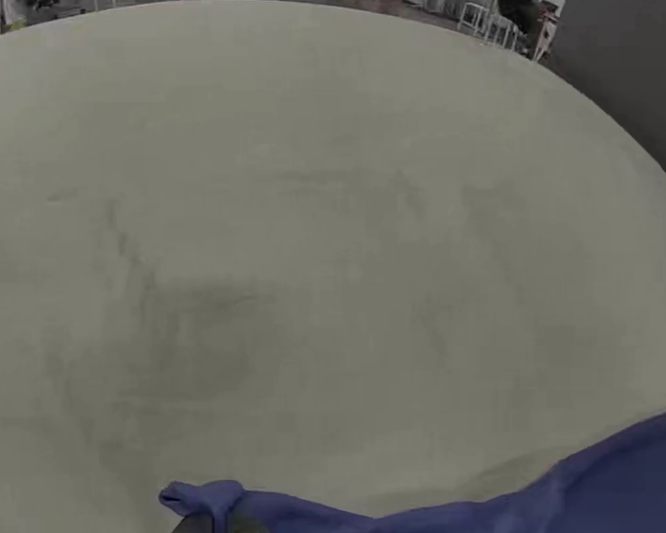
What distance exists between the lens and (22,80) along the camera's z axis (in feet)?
1.253

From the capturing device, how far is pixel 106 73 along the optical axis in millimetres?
388

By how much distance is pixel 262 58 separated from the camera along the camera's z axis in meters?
0.459

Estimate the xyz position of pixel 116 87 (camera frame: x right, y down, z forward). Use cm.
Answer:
(-22.0, -21.4, 35.6)

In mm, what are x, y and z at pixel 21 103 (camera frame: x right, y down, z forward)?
(-339, -220, 326)

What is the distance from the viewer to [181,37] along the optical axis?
51.2cm

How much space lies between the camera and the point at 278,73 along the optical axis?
1.386 feet

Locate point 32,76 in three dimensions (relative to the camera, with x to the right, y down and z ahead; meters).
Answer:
(-0.386, -0.302, 0.388)

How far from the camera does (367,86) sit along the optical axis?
1.448 ft

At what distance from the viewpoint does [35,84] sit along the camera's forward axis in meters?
0.367

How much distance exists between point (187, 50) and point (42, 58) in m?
0.261

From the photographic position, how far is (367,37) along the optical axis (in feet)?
2.118

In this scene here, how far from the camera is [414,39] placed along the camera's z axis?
728 mm
